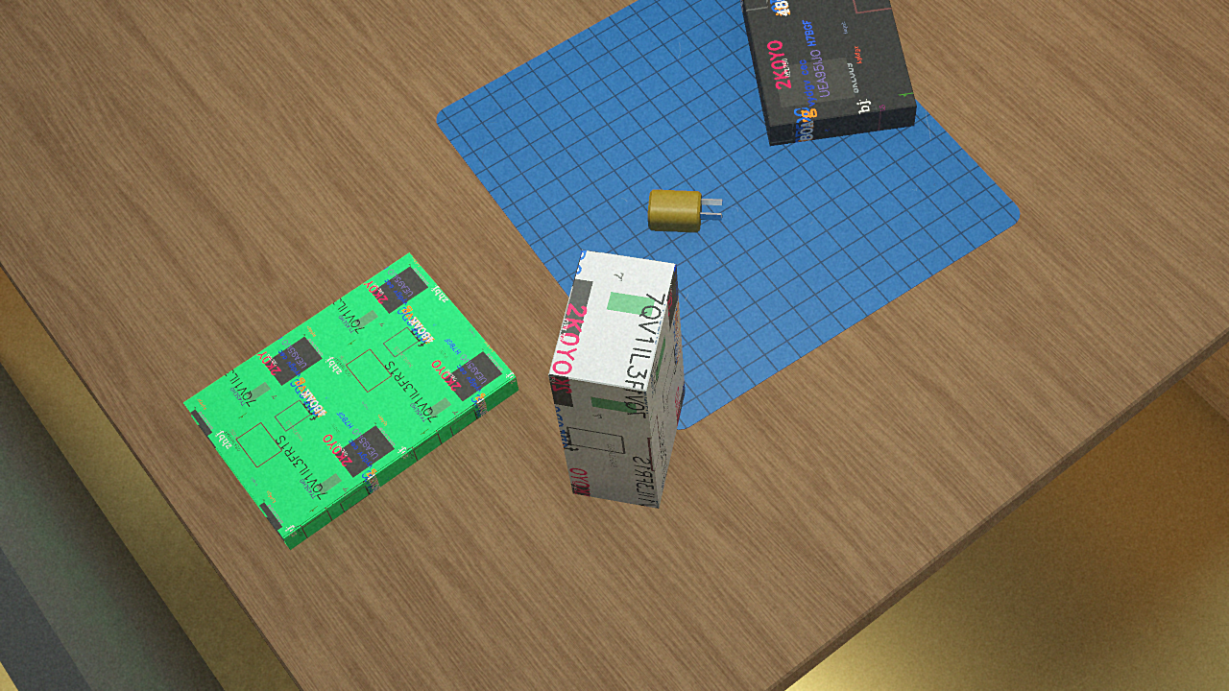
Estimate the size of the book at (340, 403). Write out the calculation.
Actual size ≈ 20.1 cm
Opposite edges: (236, 476), (464, 317)
Size in pixels = √((464 - 236)² + (476 - 317)²) = 278 px
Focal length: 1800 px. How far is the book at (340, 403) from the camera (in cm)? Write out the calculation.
Depth = focal length × actual size / size in pixels = 1800 × 20.1 / 278 = 130.1 cm
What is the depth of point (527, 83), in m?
1.460
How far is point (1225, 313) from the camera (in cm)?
131.6
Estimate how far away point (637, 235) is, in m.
1.382
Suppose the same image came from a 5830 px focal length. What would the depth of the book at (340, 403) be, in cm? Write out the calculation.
Depth = focal length × actual size / size in pixels = 5830 × 20.1 / 278 = 421.5 cm
